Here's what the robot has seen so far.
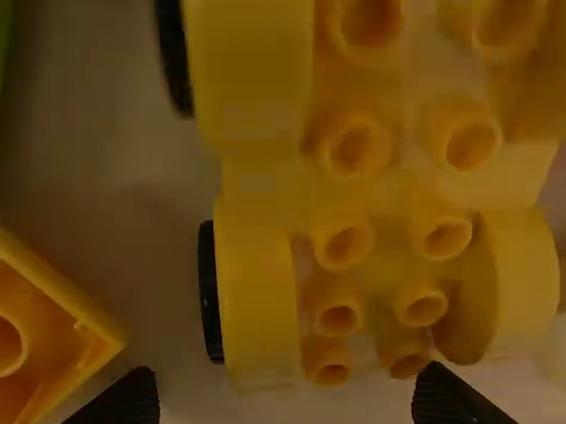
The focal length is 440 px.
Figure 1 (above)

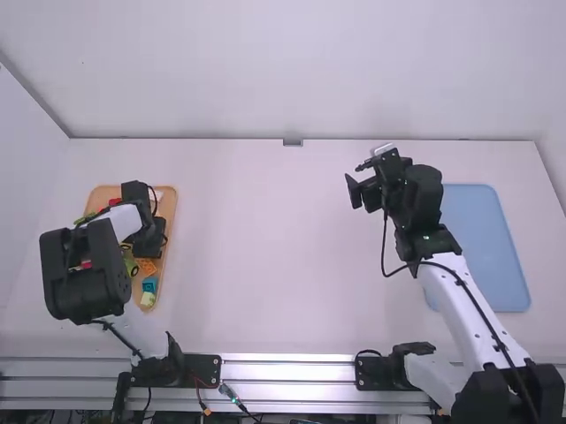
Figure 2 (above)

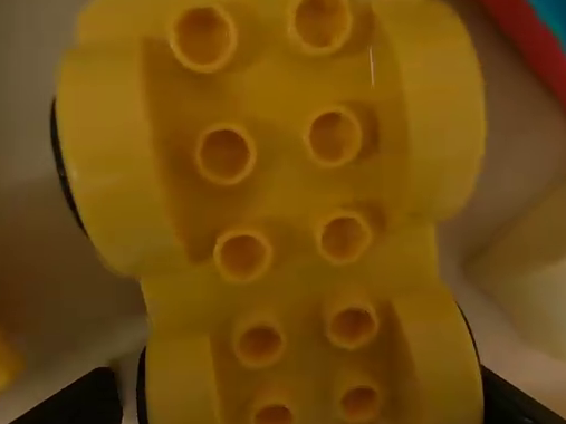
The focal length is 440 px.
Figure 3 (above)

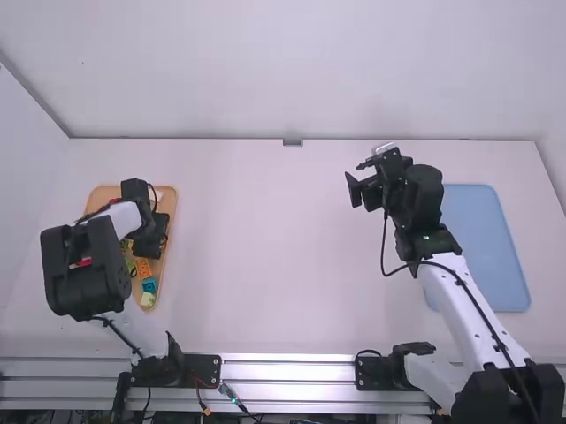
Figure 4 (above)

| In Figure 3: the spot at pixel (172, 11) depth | 61 mm |
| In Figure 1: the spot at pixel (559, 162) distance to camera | 101 mm |
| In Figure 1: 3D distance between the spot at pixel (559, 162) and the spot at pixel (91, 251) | 108 mm |
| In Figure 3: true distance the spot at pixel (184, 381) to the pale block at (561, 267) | 75 mm |
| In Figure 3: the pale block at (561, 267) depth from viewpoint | 85 mm |
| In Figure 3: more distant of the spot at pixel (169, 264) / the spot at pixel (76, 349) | the spot at pixel (76, 349) |
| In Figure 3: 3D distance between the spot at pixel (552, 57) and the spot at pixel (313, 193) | 55 mm |
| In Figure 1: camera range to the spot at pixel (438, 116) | 61 mm |
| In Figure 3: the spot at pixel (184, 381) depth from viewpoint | 64 mm |
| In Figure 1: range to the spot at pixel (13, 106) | 84 mm |
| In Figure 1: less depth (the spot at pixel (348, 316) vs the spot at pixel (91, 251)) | the spot at pixel (348, 316) |
